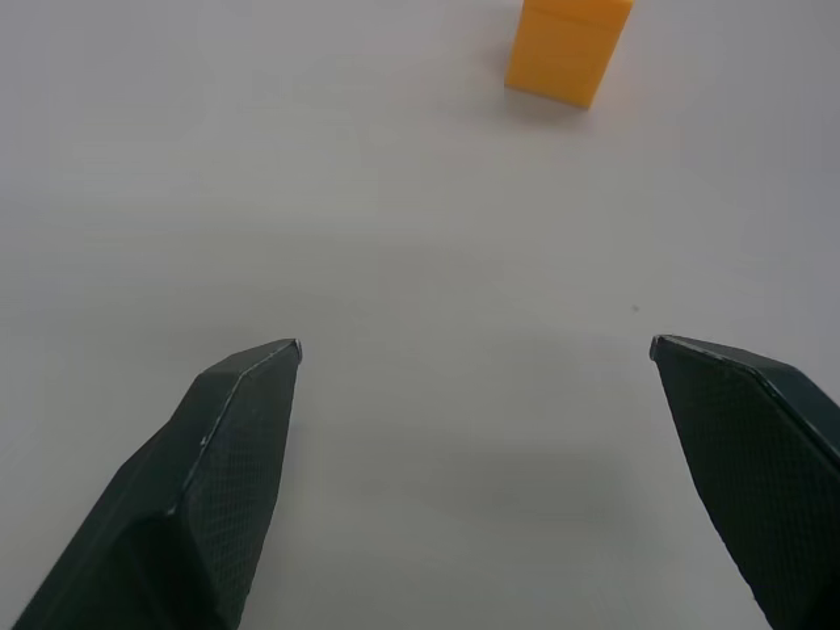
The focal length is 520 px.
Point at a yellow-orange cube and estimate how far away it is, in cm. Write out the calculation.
Pixel: (570, 46)
Edges: (517, 29), (612, 55)
Apparent span = √((612 − 517)² + (55 − 29)²) = 98 px
Actual span ≈ 2.9 cm
Depth = focal length × actual span ÷ apparent span = 520 × 2.9 ÷ 98 = 15.4 cm
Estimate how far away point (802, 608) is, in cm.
6.2
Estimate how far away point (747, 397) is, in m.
0.07
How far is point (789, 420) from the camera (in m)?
0.06
